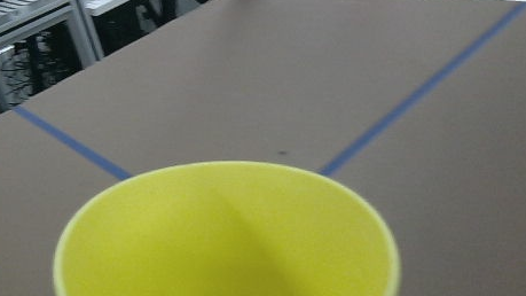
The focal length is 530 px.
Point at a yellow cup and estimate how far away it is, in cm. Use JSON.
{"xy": [217, 259], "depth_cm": 14.6}
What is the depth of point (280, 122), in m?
0.46
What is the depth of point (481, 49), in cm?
46.8
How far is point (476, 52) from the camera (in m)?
0.47
